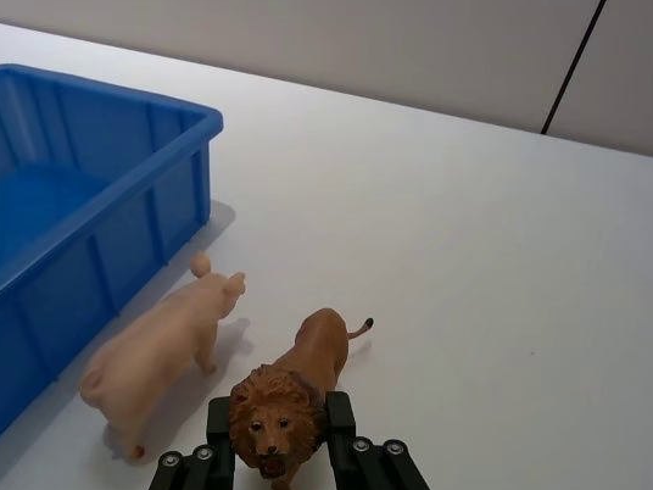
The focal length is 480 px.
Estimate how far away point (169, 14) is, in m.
0.545
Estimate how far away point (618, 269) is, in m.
0.317
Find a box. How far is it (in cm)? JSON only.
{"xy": [62, 283], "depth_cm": 20.9}
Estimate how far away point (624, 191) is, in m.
0.389
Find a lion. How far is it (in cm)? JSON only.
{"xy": [305, 363], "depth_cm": 17.6}
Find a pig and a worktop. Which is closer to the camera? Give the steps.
Pig: pixel (165, 350), depth ≈ 19.3 cm
Worktop: pixel (463, 240), depth ≈ 33.1 cm
Comparison: 19.3 < 33.1
Answer: pig
